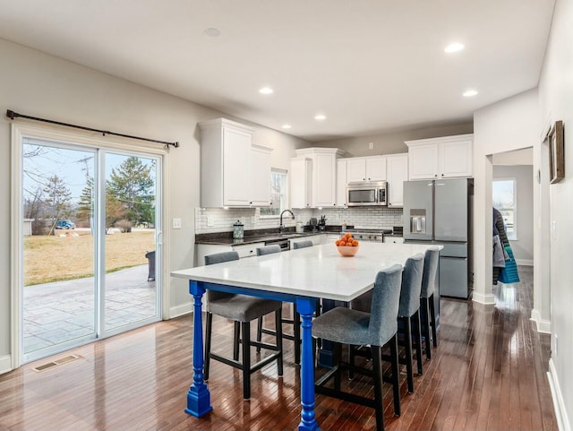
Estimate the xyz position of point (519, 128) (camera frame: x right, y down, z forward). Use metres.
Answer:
(2.92, -1.09, 4.52)

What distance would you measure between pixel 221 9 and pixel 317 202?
475 centimetres

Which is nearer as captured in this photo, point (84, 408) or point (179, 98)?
point (84, 408)

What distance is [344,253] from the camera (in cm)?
338

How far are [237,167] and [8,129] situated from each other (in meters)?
2.61

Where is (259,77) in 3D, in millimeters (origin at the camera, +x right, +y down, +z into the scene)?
(-299, -1510, 3959)

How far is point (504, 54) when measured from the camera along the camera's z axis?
11.1 feet

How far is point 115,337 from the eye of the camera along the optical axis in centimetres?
379

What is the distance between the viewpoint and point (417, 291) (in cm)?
270

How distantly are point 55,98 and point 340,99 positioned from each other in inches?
127

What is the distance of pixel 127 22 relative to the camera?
2.77 meters

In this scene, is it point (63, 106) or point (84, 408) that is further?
point (63, 106)

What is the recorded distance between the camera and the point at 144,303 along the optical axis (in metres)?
4.30

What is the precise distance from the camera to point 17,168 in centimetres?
309

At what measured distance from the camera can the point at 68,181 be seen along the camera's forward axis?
11.6 feet

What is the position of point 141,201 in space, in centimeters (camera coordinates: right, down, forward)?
(-170, -17, 424)

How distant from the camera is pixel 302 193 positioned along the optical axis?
688cm

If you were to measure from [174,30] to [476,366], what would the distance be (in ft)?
12.2

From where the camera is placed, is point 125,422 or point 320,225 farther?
point 320,225

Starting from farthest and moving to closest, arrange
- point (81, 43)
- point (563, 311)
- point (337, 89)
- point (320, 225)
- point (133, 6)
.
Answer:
point (320, 225), point (337, 89), point (81, 43), point (133, 6), point (563, 311)

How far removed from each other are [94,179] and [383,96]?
3.55m

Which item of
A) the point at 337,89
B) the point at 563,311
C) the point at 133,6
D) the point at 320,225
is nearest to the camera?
the point at 563,311

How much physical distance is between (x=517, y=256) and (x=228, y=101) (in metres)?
7.58
